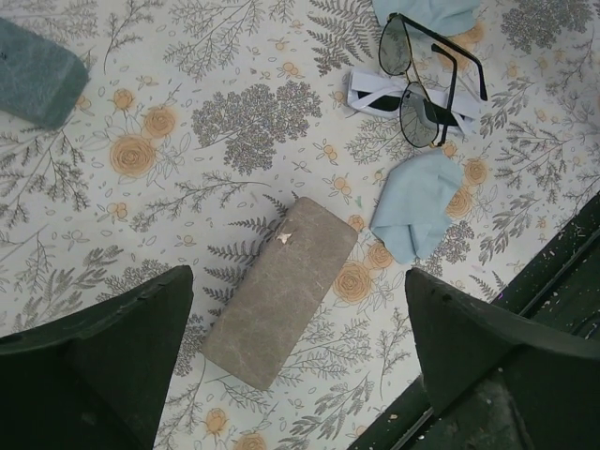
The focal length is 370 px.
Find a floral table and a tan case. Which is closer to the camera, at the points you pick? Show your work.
Floral table: at (187, 142), depth ≈ 34.7 cm
Tan case: at (282, 292), depth ≈ 30.9 cm
Compare the depths: 30.9 < 34.7
Closer: tan case
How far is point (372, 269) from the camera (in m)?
0.363
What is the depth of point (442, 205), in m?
0.383
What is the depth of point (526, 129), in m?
0.423
